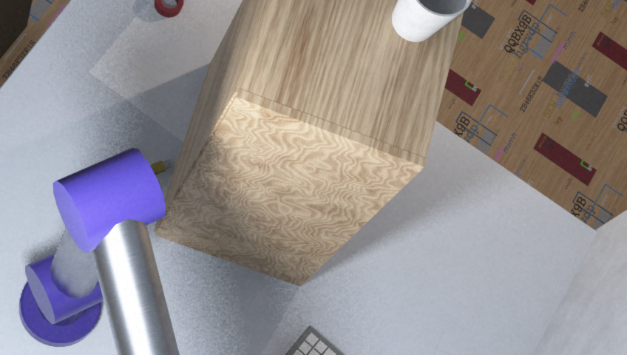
> Let me know the depth of the plug @ (160,166).
2.37m
> is pixel (60,327) nearer to camera compared to pixel (112,328)
True or false?
False
> Which object, pixel (109,313) or pixel (35,5), has more distance to the camera?
Pixel (35,5)
> Estimate depth: pixel (39,284).
2.05m
> How far does pixel (309,350) lie from the point of view of this shot?
2.33m
> Calculate the distance from the plug @ (160,166) to pixel (112,328).
0.68m
> I need the actual distance from pixel (361,243) to pixel (39,284), not the on-screen one.
0.62m
> Less than 1.4m from the camera: is that where pixel (361,243) is? True or false?
False
